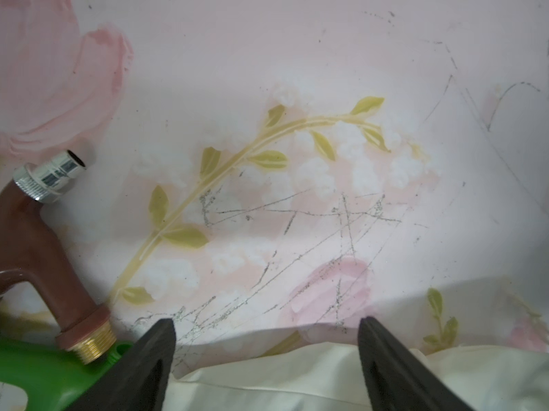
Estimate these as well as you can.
With depth held fixed, what translation aligns the gripper with the green fitting (centimetres)? A rough figure will do. Format: JSON Positive means right and down.
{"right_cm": -12, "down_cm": 5}
Work out how far left or right the brown tap is from the claw. Report lengths in centimetres. A rough figure will do. Format: JSON Use signs: + is right.
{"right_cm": -14}
What forward distance along the approach axis separates the fingertips from the brown tap (centimetres)? A rough figure will do. Format: JSON
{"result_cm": 4}
